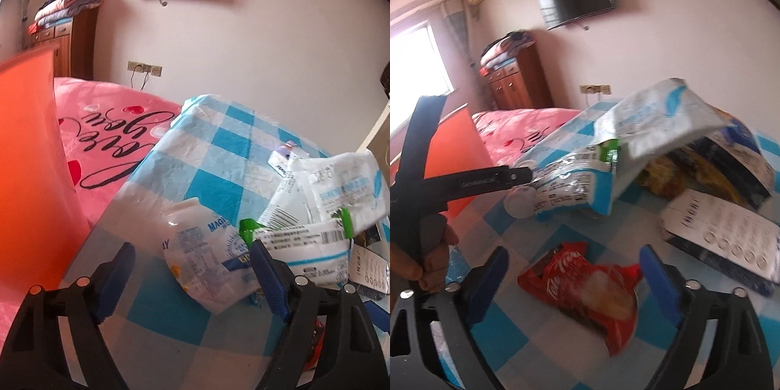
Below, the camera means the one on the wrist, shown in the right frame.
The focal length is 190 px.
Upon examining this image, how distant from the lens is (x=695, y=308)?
5.6cm

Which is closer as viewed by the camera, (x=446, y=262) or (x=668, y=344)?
(x=668, y=344)

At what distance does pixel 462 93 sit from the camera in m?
1.929

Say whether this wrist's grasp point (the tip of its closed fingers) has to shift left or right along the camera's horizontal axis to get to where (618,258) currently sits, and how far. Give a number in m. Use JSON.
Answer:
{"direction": "right", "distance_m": 0.035}

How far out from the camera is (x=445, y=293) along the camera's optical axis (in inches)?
2.20

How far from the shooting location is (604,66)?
1313 mm

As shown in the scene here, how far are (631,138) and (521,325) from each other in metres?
0.199

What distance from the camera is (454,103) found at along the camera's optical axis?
1912mm

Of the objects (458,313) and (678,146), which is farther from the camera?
(678,146)

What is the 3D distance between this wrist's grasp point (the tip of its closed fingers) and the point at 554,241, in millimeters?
64

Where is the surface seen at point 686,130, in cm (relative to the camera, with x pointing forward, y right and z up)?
(12.5, 8.2, 5.1)

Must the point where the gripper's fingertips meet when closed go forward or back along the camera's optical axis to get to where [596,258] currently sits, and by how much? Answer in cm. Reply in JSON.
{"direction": "forward", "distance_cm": 3.5}

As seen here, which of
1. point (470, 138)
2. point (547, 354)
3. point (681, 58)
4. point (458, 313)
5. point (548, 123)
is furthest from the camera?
point (681, 58)

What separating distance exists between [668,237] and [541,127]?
64.8cm

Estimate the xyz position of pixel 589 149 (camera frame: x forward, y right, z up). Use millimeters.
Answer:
(169, 4, 42)

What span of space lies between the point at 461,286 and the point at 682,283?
0.349 ft

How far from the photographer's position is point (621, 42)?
3.442 ft

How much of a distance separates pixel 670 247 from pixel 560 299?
106 mm

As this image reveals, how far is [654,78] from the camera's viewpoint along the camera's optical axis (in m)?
1.134

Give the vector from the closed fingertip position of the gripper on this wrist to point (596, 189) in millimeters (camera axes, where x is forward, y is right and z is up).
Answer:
(20, 15, 43)

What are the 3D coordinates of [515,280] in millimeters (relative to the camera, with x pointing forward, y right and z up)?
(161, -69, -85)

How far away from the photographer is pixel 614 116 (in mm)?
183

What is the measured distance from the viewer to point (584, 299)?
4.35 inches

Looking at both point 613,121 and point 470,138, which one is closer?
point 613,121

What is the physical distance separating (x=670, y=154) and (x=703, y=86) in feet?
4.075

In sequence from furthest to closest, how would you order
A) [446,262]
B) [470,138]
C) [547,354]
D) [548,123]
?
1. [548,123]
2. [470,138]
3. [446,262]
4. [547,354]

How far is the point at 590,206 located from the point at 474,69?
9.721ft
